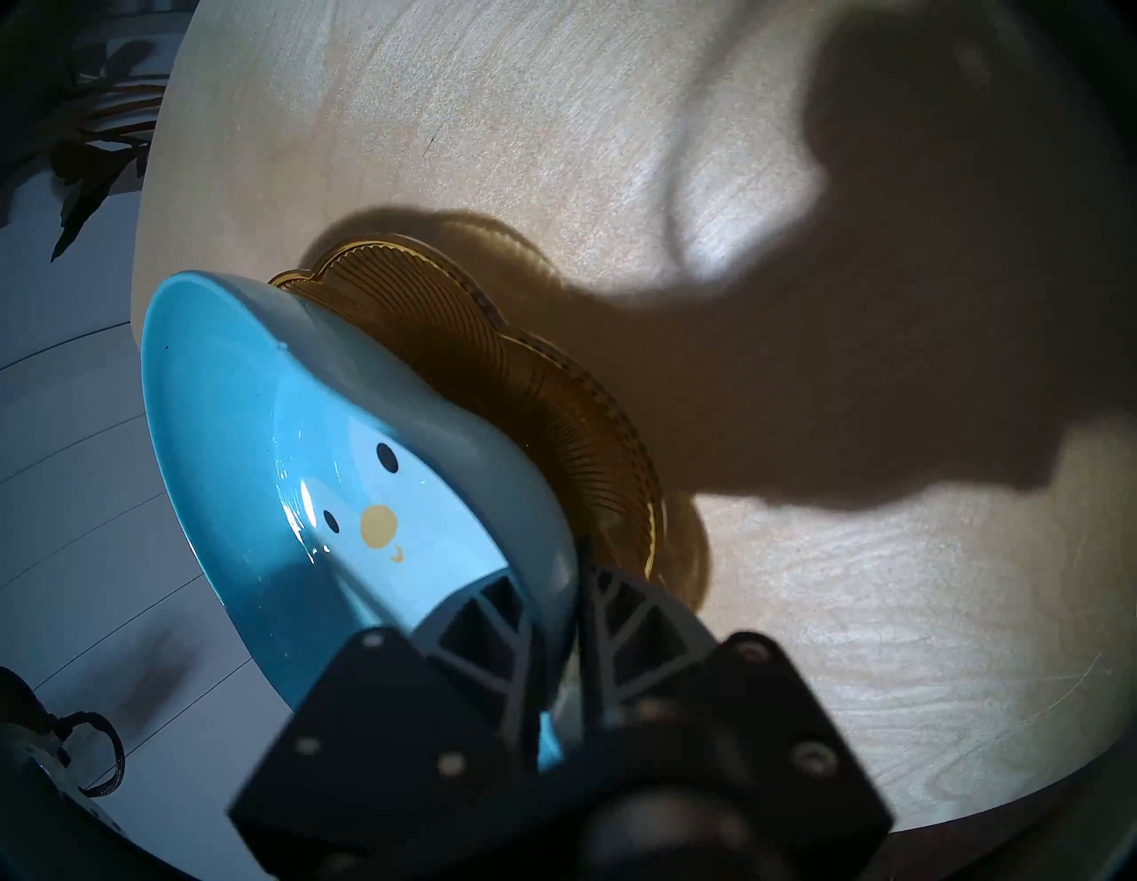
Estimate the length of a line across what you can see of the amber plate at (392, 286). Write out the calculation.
Actual span: about 14.8 cm
Edges: (334, 247), (658, 522)
Apparent span = sqrt((658 - 334)^2 + (522 - 247)^2) = 425 px
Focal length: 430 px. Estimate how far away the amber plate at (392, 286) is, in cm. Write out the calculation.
Depth = focal length * actual span / apparent span = 430 * 14.8 / 425 = 15.0 cm
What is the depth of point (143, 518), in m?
1.51
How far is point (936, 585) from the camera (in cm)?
11.2
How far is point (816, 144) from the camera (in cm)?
8.8
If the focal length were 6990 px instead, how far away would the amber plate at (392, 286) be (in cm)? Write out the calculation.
Depth = focal length * actual span / apparent span = 6990 * 14.8 / 425 = 243.4 cm
